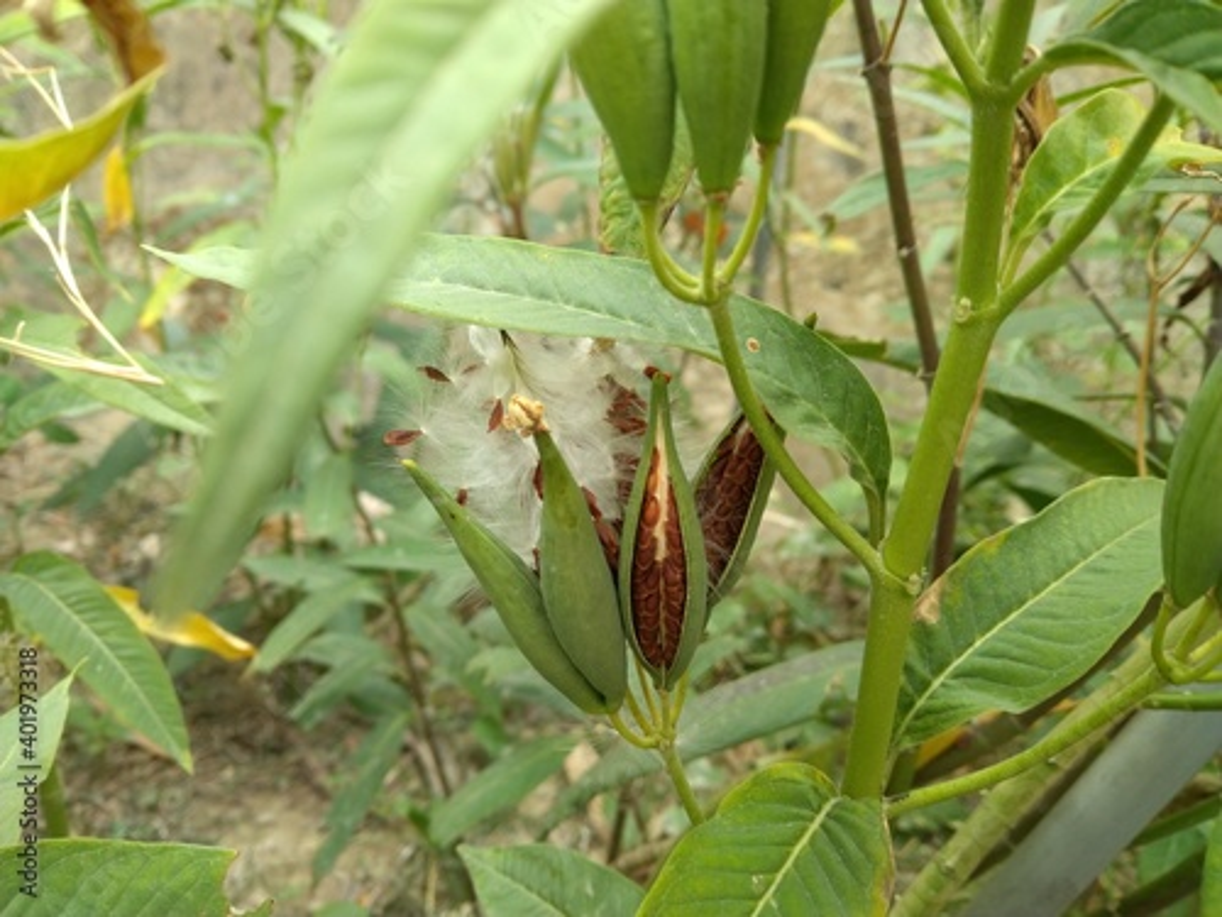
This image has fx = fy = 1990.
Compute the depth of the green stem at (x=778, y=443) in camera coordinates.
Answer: ~0.366 metres
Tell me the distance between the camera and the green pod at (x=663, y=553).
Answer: ~0.378 metres
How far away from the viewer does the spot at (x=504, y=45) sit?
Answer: ~0.240 metres
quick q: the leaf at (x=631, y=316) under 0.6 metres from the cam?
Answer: Yes
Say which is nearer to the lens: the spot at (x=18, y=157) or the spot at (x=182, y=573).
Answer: The spot at (x=182, y=573)
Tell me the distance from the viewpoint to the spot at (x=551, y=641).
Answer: ~0.381 metres
